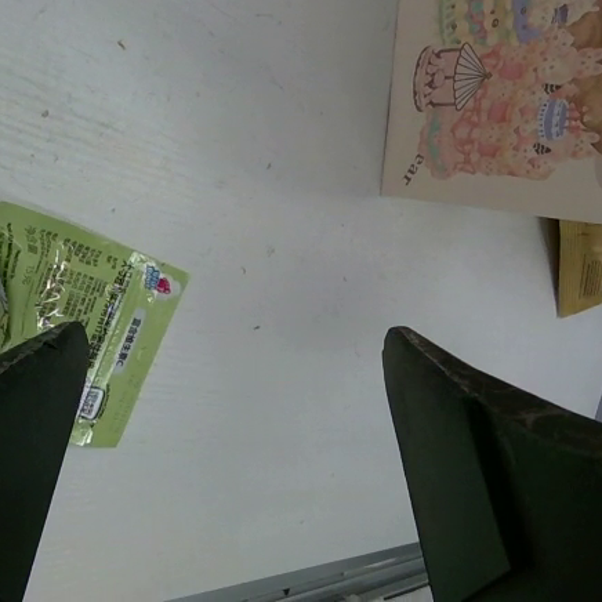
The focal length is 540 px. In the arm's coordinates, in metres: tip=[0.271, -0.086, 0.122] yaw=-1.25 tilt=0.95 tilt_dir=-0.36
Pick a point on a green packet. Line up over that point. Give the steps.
Green packet: pixel (58, 274)
Spot straight below the gripper: (87, 281)
Offset right in the picture ≈ -0.013 m
Offset up in the picture ≈ 0.005 m
Picture right, in the arm's axes = (cos(yaw), sin(yaw)) = (cos(-1.25), sin(-1.25)) = (0.315, -0.949)
Picture up, in the arm's axes = (-sin(yaw), cos(yaw)) = (0.949, 0.315)
Move = offset right × picture right + offset up × picture up = -0.013 × (0.315, -0.949) + 0.005 × (0.949, 0.315) = (0.001, 0.014) m
New position = tip + move = (0.271, -0.086) + (0.001, 0.014) = (0.272, -0.072) m
Distance to move = √(0.001² + 0.014²) = 0.014 m
Lined up to begin with (within 0.02 m)? 0.014 < 0.02, so yes
